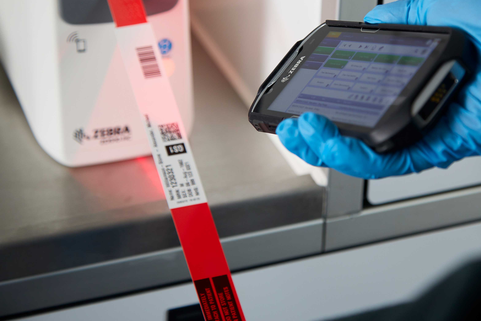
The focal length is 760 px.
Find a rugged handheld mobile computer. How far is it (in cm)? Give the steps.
Location: (368, 80)
Opposite edges: (257, 95), (474, 67)
Apparent size = √((474 - 257)² + (95 - 67)²) = 219 px
True size ≈ 13.5 cm
Distance from the camera = focal length × true size / apparent size = 760 × 13.5 / 219 = 46.8 cm
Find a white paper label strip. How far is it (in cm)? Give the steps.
Location: (159, 116)
Opposite edges: (131, 26), (189, 204)
Apparent size = √((189 - 131)² + (204 - 26)²) = 187 px
True size ≈ 14.2 cm
Distance from the camera = focal length × true size / apparent size = 760 × 14.2 / 187 = 57.7 cm
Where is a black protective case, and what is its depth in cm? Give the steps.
Location: (401, 116)
Opposite edges: (253, 125), (475, 65)
Apparent size = √((475 - 253)² + (125 - 65)²) = 230 px
True size ≈ 13.3 cm
Distance from the camera = focal length × true size / apparent size = 760 × 13.3 / 230 = 43.9 cm
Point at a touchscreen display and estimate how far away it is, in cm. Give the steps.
Location: (354, 76)
Opposite edges: (268, 107), (439, 41)
Apparent size = √((439 - 268)² + (107 - 41)²) = 183 px
True size ≈ 11.4 cm
Distance from the camera = focal length × true size / apparent size = 760 × 11.4 / 183 = 47.3 cm
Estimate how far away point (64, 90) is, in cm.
61.3
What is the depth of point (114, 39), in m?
0.612
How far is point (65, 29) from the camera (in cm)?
59.1
